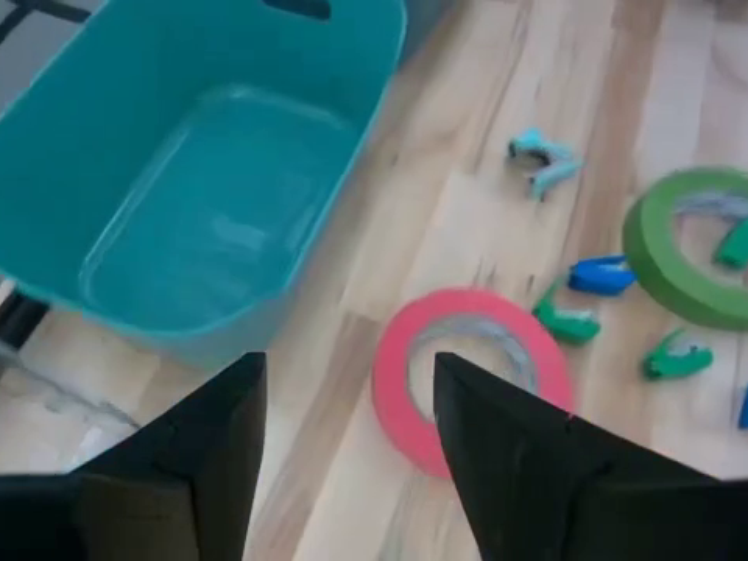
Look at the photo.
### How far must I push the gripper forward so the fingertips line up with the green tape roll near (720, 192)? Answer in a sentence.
Only counting the approach direction, the green tape roll near (720, 192) is forward of the fingertip plane by 0.268 m.

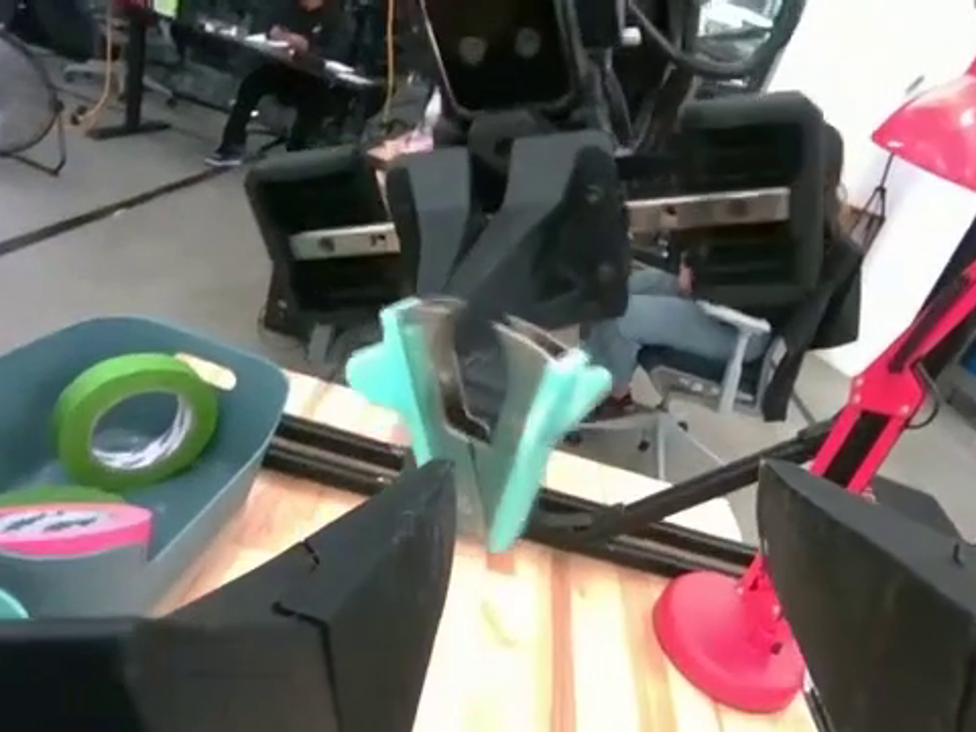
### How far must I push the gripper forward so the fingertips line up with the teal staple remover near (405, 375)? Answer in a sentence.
Only counting the approach direction, the teal staple remover near (405, 375) is forward of the fingertip plane by 0.041 m.

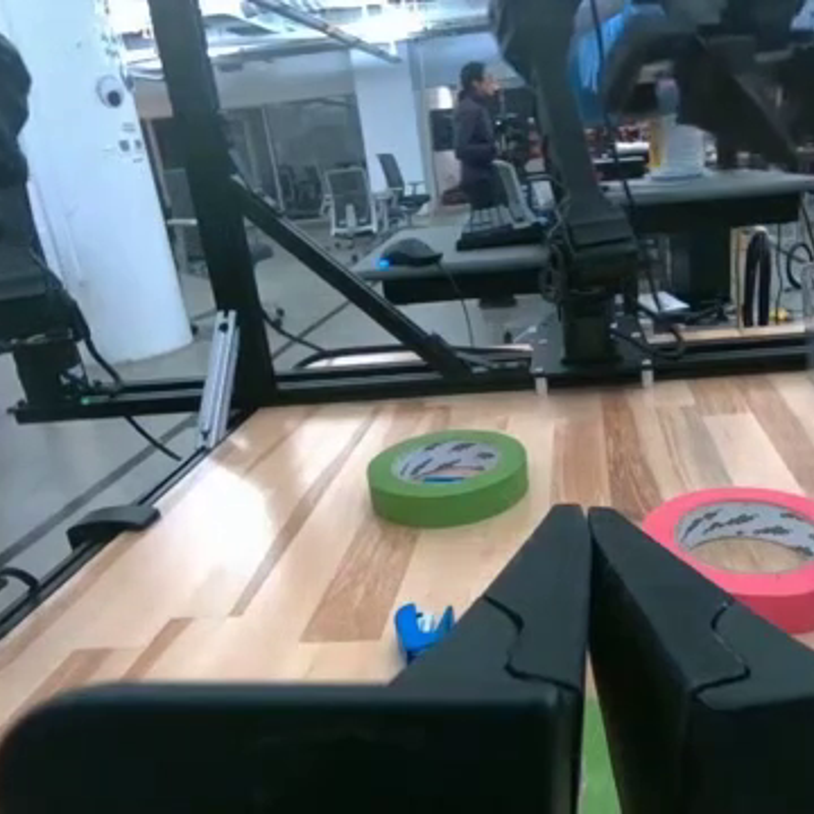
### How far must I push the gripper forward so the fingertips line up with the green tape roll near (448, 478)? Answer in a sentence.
Only counting the approach direction, the green tape roll near (448, 478) is forward of the fingertip plane by 0.378 m.

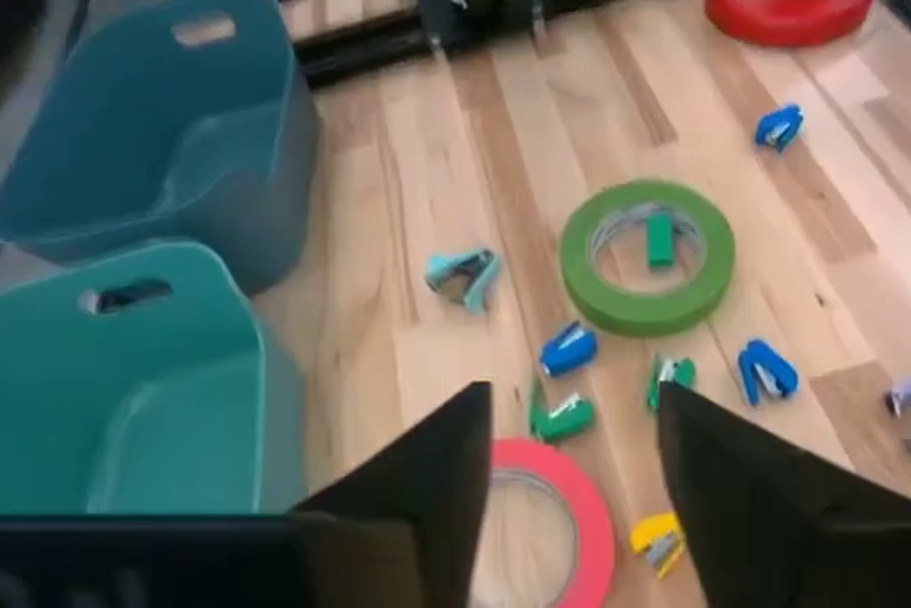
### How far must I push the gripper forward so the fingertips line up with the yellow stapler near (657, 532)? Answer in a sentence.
Only counting the approach direction, the yellow stapler near (657, 532) is forward of the fingertip plane by 0.142 m.

